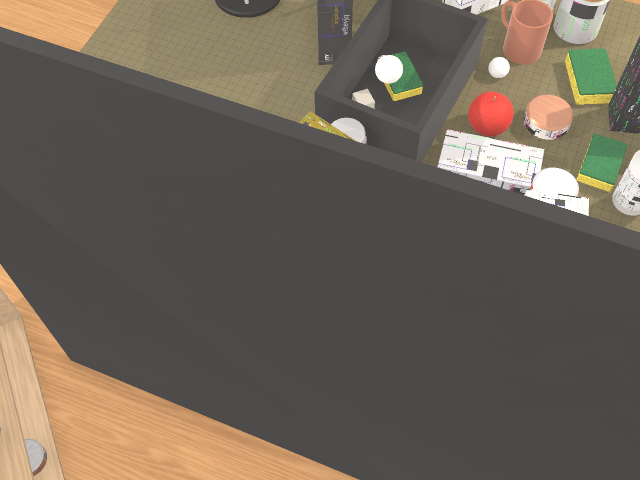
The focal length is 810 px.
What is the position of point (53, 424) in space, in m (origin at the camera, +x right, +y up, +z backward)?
(-0.651, -0.451, -1.974)

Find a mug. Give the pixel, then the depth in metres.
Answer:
(522, 36), 1.523 metres

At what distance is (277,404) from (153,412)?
467 millimetres

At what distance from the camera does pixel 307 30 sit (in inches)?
64.36

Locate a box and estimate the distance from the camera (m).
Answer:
(491, 160), 1.418 m

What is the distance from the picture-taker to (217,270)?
1.212 meters

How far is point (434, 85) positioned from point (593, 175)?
0.347 m

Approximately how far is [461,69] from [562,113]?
20.5cm

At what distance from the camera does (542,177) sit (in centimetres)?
131.1

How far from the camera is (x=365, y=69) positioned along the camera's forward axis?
1570 millimetres

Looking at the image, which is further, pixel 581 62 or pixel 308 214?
pixel 581 62

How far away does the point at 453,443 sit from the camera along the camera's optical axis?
4.692 ft

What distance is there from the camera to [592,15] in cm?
153.4

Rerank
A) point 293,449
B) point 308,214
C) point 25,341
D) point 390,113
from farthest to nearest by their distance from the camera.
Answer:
point 25,341 → point 293,449 → point 390,113 → point 308,214

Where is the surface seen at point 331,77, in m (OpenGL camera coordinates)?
(0.020, 0.284, -1.412)

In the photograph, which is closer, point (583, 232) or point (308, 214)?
point (583, 232)

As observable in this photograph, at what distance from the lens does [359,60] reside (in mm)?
1511

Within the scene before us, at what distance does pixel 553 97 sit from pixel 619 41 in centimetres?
24.1

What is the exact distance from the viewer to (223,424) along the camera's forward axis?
6.458 ft
